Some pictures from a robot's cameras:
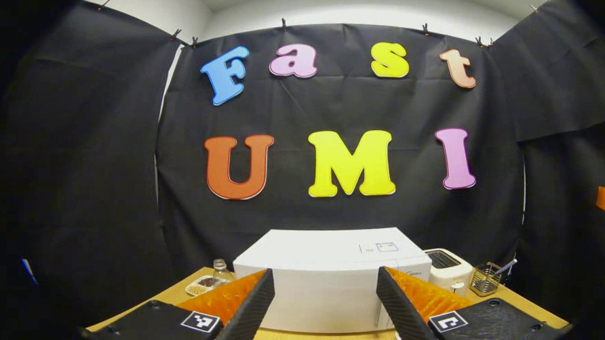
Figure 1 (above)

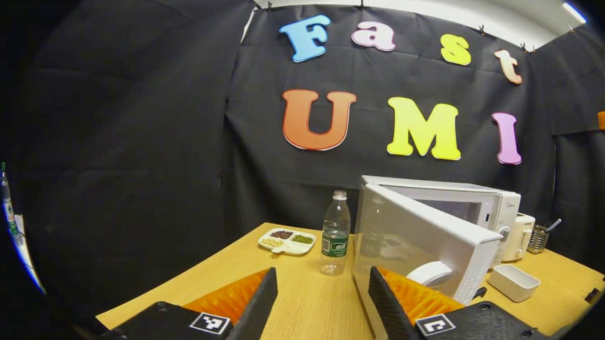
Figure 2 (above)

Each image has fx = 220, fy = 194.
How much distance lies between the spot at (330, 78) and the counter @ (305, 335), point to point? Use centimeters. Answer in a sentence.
The actual distance between the spot at (330, 78) and the counter @ (305, 335) is close to 98 centimeters.
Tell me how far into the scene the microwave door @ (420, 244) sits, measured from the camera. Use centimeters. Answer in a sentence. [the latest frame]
The depth of the microwave door @ (420, 244) is 16 centimeters.
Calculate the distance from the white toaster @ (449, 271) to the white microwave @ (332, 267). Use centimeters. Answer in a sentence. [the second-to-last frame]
The white toaster @ (449, 271) and the white microwave @ (332, 267) are 30 centimeters apart.
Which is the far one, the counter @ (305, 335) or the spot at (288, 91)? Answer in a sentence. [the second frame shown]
Checking the counter @ (305, 335) against the spot at (288, 91), the farther from the camera turns out to be the spot at (288, 91).
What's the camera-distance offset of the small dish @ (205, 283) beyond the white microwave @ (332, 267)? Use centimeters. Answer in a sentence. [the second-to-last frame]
Depth-wise, the small dish @ (205, 283) exceeds the white microwave @ (332, 267) by 24 centimeters.
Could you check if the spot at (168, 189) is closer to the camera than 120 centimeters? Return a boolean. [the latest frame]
true
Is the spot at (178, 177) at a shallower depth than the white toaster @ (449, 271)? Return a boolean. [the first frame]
false
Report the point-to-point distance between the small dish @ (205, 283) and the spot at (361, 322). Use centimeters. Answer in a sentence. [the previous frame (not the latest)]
A straight line from the small dish @ (205, 283) to the spot at (361, 322) would be 53 centimeters long.
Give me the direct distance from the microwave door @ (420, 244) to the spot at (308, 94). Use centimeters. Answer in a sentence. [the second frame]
The estimated distance from the spot at (308, 94) to the microwave door @ (420, 244) is 83 centimeters.
